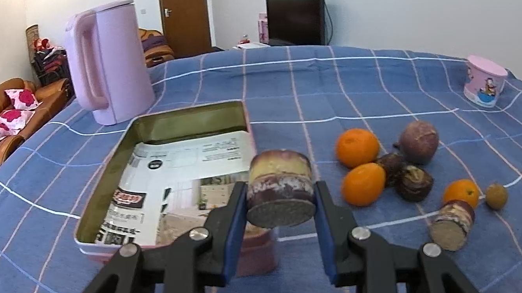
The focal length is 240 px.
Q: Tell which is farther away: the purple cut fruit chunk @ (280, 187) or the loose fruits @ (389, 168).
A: The loose fruits.
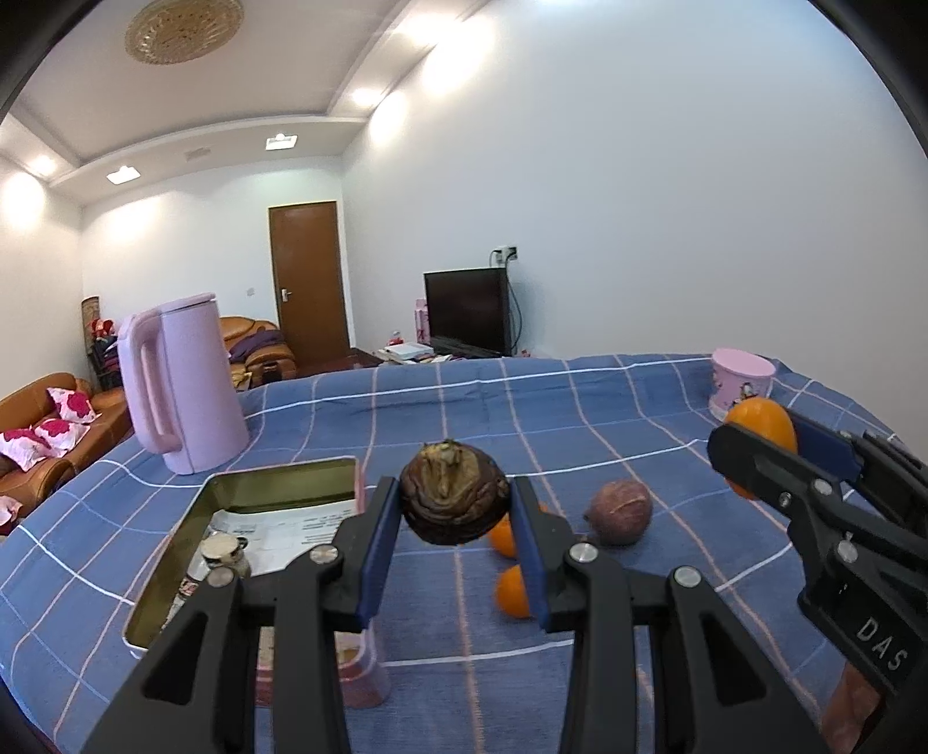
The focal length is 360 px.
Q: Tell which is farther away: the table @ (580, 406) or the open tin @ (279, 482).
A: The table.
